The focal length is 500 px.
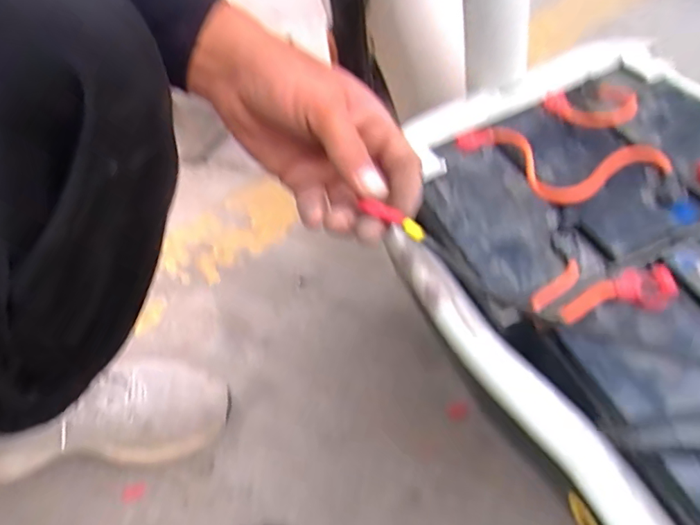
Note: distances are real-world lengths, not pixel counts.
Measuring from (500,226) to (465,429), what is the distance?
0.274m

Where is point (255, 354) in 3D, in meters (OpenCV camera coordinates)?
(-0.116, 0.113, 0.617)

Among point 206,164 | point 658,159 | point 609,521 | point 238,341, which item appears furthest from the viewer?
point 206,164

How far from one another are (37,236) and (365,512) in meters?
0.391

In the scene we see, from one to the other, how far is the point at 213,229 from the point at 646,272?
1.883ft

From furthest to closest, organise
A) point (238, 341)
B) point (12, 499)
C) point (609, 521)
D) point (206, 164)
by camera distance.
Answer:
point (206, 164), point (238, 341), point (12, 499), point (609, 521)

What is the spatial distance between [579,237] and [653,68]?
0.230 metres

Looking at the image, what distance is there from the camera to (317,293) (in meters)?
0.661

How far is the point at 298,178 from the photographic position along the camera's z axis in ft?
1.063

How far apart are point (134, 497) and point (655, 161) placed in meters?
0.543

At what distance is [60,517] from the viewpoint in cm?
49.0

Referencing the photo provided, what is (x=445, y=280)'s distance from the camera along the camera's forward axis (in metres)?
0.363

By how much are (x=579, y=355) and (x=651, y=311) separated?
52mm

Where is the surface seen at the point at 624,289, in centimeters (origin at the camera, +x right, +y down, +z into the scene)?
(16.2, 1.6, 29.7)

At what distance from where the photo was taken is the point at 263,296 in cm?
66.1

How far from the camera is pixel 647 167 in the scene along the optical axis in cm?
35.2

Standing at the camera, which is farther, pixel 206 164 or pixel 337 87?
pixel 206 164

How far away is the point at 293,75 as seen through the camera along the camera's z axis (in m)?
0.276

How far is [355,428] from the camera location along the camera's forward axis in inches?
21.78

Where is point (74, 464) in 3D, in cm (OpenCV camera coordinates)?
(-28.4, 20.8, 52.0)

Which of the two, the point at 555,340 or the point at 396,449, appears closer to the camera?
the point at 555,340

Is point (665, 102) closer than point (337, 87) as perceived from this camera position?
No

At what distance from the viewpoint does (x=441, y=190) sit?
0.389m
